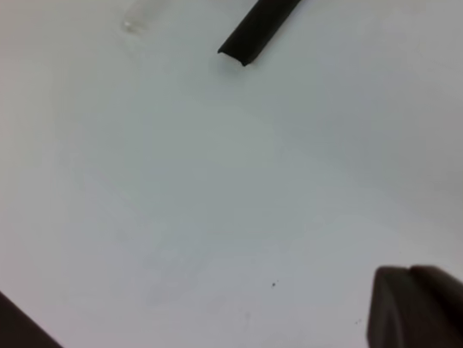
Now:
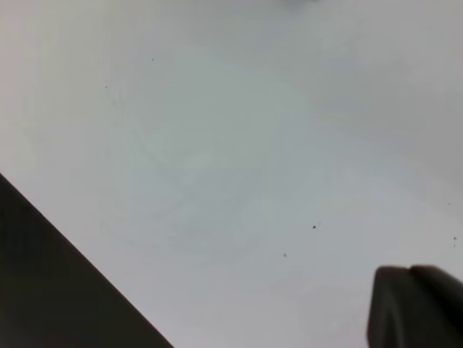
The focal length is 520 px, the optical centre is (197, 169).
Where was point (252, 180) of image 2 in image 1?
[207, 245]
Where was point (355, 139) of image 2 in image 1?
[303, 197]
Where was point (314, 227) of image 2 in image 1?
[270, 287]
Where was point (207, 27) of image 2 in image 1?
[155, 97]
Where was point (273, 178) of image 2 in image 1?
[227, 241]
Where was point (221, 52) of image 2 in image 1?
[169, 121]
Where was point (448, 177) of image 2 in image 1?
[394, 229]
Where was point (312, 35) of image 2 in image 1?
[255, 100]
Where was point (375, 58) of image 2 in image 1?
[316, 119]
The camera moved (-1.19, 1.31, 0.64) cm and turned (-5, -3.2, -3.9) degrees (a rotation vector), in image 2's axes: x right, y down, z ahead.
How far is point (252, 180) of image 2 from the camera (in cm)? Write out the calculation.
In image 1: (207, 245)
Lens distortion: small
Without the rotation = (207, 245) rotated by (5, 3.2, 3.9) degrees = (232, 201)
Parallax in y = 201 - 180 = 21 px
Pixels from centre = 201 - 169 = 32 px
Depth = (focal length * move down - pixels from centre * move ahead) / parallax = (520 * 1.31 - 32 * 0.64) / 21 = (681.2 - 20.48) / 21 = 660.72 / 21 = 31.5 cm
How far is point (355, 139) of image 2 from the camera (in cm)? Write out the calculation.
In image 1: (303, 197)
Lens distortion: small
Without the rotation = (303, 197) rotated by (5, 3.2, 3.9) degrees = (333, 160)
Parallax in x = 333 - 355 = -22 px
Pixels from centre = 333 - 197 = 136 px
Depth = (focal length * move right - pixels from centre * move ahead) / parallax = (520 * (-1.19) - 136 * 0.64) / (-22) = (-618.8 - 87.04) / (-22) = -705.84 / (-22) = 32.1 cm
